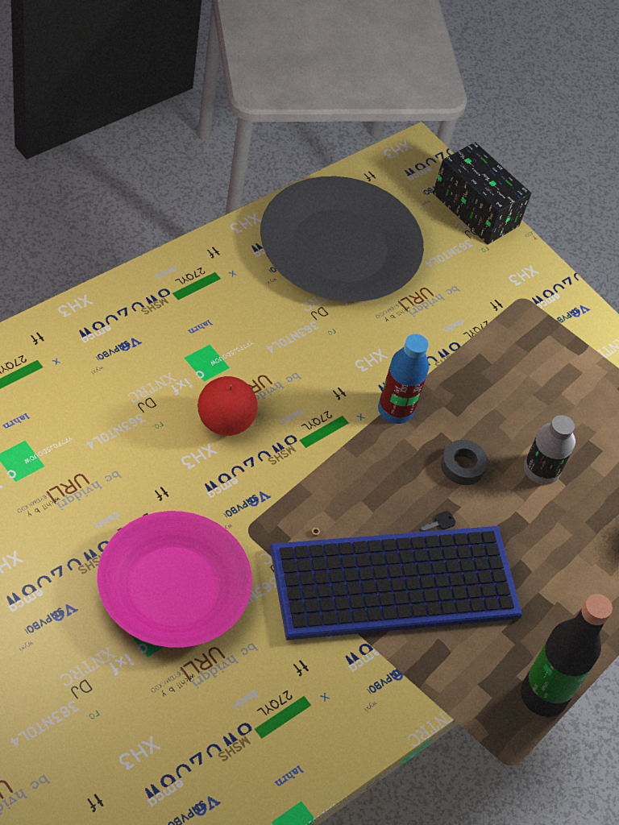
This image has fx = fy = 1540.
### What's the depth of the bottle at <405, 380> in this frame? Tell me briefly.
The camera is 200 cm from the bottle at <405, 380>.

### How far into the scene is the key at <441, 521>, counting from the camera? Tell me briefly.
Around 200 cm.

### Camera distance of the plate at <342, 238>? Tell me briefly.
I'd say 226 cm.

